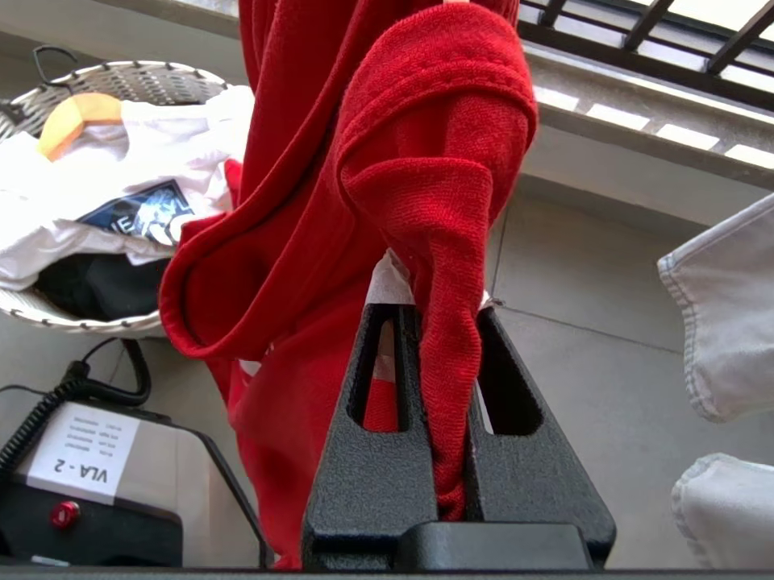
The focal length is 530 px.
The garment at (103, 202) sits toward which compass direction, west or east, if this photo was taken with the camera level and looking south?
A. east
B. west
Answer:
A
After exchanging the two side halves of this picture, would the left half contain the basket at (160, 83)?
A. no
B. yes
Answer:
A
